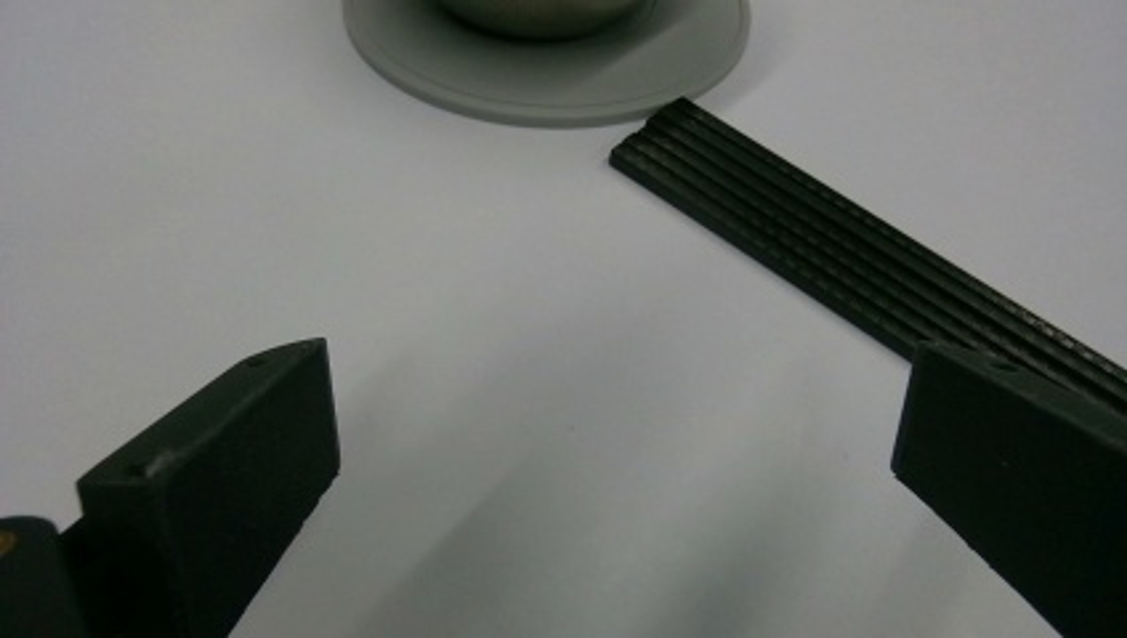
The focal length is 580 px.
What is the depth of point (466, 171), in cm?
17.6
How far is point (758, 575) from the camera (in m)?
0.120
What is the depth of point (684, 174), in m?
0.173
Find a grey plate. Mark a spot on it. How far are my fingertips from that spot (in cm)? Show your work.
Where the fingertips would meet: at (612, 357), depth ≈ 11.4 cm
Grey plate: at (594, 81), depth ≈ 19.6 cm
Ahead = object depth − fingertip depth = 19.6 − 11.4 = 8.2 cm
Right of the fingertips ≈ 0.1 cm
Down from the fingertips ≈ -8.8 cm
Distance = √(ahead² + right² + down²) = √(8.2² + 0.1² + (-8.8)²) = 12.0 cm
